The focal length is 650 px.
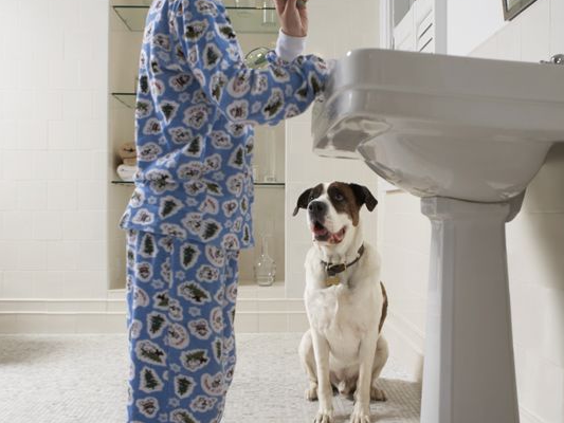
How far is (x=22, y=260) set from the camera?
336cm

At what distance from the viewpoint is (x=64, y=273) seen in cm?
335

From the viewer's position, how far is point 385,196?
3082mm

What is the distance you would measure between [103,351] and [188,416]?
6.51ft

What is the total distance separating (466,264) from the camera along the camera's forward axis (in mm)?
1129

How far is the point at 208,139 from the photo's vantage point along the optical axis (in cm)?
110

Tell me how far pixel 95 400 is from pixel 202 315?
4.34 feet

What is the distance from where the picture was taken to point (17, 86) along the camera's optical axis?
10.9 feet

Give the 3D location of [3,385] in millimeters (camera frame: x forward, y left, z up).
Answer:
(2451, 1012, -633)

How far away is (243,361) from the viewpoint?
9.00 feet

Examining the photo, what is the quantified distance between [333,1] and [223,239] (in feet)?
8.10

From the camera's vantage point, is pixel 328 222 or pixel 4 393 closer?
pixel 328 222

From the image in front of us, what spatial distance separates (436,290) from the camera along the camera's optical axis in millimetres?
1159

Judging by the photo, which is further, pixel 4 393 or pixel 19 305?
pixel 19 305

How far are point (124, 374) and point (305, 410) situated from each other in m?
0.84

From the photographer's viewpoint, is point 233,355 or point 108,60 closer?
point 233,355

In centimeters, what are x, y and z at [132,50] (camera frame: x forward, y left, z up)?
(362, 83, 90)

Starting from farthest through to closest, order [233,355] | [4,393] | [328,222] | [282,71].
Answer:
1. [4,393]
2. [328,222]
3. [233,355]
4. [282,71]

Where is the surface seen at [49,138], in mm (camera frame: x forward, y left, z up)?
(3322, 1167, 372)

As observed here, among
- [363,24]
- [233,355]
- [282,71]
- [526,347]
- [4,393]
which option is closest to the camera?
[282,71]

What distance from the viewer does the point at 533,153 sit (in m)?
1.04

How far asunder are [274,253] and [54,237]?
1145 millimetres

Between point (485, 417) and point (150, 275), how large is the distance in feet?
2.05
